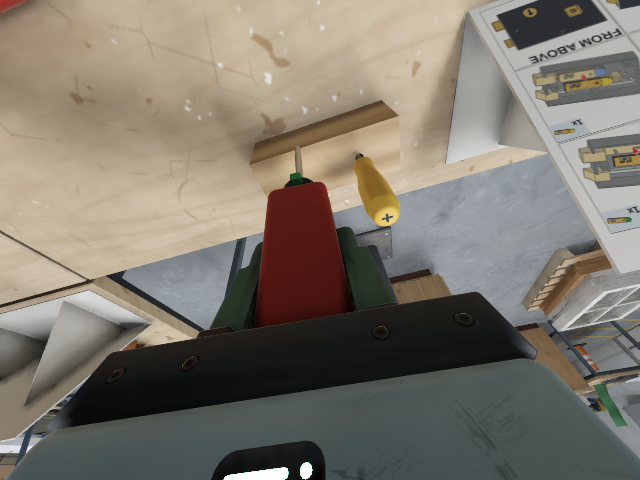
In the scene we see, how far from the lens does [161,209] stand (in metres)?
0.40

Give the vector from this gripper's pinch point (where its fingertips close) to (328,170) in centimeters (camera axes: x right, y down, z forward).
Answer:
(2.1, -9.8, 14.8)

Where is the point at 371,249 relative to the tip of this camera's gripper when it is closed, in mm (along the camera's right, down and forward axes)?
(403, 68, 1564)

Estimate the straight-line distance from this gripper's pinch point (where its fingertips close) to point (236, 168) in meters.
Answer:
0.27

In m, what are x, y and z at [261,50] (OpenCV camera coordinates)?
(-0.068, -0.221, 0.261)

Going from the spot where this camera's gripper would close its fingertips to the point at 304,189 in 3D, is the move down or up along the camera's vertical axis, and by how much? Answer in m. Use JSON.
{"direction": "up", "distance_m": 0.038}

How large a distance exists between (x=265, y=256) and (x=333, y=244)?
3.5 centimetres

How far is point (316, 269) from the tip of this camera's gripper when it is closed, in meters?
0.05

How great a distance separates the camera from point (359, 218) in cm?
160.0

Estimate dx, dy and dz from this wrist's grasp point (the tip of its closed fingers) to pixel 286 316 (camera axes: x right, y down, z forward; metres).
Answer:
(-0.004, 0.025, -0.064)

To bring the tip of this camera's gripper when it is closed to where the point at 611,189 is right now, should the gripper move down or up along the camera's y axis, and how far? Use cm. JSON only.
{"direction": "up", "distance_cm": 4.7}

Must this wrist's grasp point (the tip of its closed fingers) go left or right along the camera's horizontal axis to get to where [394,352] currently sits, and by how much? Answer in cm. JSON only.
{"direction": "right", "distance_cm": 2.6}

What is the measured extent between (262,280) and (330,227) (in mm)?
45

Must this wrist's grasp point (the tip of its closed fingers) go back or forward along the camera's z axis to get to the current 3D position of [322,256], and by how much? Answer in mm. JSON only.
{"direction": "back", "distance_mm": 45}

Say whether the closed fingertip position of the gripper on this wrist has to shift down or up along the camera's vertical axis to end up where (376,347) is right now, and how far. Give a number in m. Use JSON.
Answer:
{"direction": "down", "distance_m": 0.021}

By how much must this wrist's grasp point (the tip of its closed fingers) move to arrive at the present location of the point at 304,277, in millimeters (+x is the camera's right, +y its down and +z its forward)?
(2, 12, -52)

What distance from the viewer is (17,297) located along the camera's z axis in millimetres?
524

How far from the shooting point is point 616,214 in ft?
0.60

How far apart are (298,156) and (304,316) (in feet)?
0.58

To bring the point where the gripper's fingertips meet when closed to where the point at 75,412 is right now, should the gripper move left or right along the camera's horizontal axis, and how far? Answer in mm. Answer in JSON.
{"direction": "left", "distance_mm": 49}
